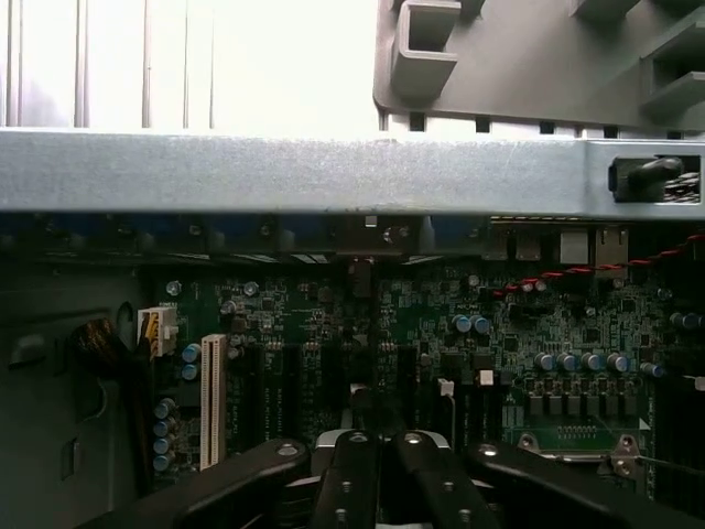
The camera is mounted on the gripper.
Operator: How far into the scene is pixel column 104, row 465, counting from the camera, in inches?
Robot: About 7.8 inches from the camera.
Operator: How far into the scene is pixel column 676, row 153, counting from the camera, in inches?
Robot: About 3.5 inches from the camera.
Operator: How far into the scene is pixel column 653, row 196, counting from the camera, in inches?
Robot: About 3.5 inches from the camera.
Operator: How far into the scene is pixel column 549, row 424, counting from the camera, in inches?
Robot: About 9.4 inches from the camera.
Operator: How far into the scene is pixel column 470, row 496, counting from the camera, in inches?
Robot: About 3.2 inches from the camera.
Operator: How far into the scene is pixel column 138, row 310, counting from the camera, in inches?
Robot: About 9.1 inches from the camera.
